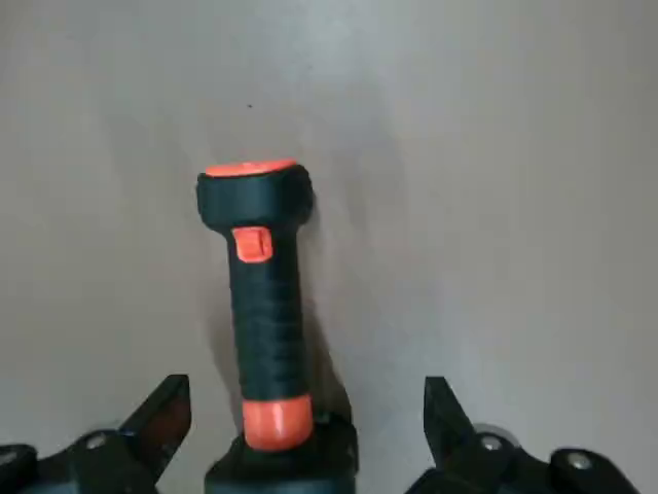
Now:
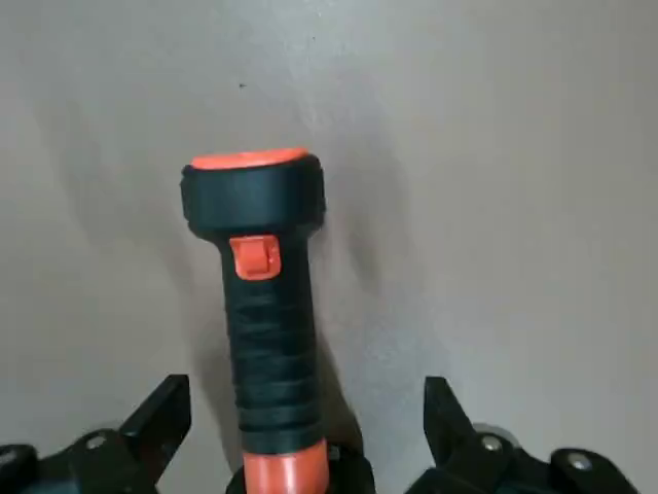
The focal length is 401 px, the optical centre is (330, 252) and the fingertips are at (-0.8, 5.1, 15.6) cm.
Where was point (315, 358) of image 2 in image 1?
[301, 328]
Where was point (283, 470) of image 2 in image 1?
[273, 414]
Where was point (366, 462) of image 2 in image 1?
[352, 428]
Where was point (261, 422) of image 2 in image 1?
[256, 378]
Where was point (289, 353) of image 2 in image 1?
[278, 321]
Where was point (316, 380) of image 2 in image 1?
[303, 348]
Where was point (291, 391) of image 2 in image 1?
[279, 353]
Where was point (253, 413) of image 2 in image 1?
[250, 369]
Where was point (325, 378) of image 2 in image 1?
[317, 352]
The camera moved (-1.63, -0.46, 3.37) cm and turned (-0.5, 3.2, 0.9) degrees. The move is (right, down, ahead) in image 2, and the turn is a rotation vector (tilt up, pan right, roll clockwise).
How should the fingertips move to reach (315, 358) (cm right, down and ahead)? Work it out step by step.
Match in image 1: (301, 328)
Lens distortion: small
With the camera's turn undone = (301, 328) rotated by (0.5, -3.2, -0.9) degrees = (280, 325)
Shift in x = 280 - 315 = -35 px
Pixels from centre = 280 - 330 = -50 px
Depth = (focal length * move right - pixels from centre * move ahead) / shift = (401 * (-1.63) - (-50) * 3.37) / (-35) = (-653.63 - (-168.5)) / (-35) = -485.13 / (-35) = 13.9 cm
Right of the camera = (x - centre x) * depth / focal length = (315 - 330) * 13.9 / 401 = -0.5 cm
Down from the camera = (y - centre y) * depth / focal length = (358 - 252) * 13.9 / 401 = 3.7 cm
Offset = (right, down, depth) - fingertips = (-0.5, 3.7, 13.9) - (-0.8, 5.1, 15.6) = (0.3, -1.4, -1.7) cm
Would closing now pinch that exact spot? maybe
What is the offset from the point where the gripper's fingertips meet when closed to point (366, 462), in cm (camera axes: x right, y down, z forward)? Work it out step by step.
Match in image 1: (352, 428)
Lens distortion: small
With the camera's turn undone = (352, 428) rotated by (0.5, -3.2, -0.9) degrees = (332, 423)
Shift in y = 423 - 462 = -39 px
Pixels from centre = 423 - 252 = 171 px
Depth = (focal length * move down - pixels from centre * move ahead) / shift = (401 * (-0.46) - 171 * 3.37) / (-39) = (-184.46 - 576.27) / (-39) = -760.73 / (-39) = 19.5 cm
Right of the camera = (x - centre x) * depth / focal length = (366 - 330) * 19.5 / 401 = 1.8 cm
Down from the camera = (y - centre y) * depth / focal length = (462 - 252) * 19.5 / 401 = 10.2 cm
Offset = (right, down, depth) - fingertips = (1.8, 10.2, 19.5) - (-0.8, 5.1, 15.6) = (2.6, 5.1, 3.9) cm
Would closing now pinch that exact spot? no
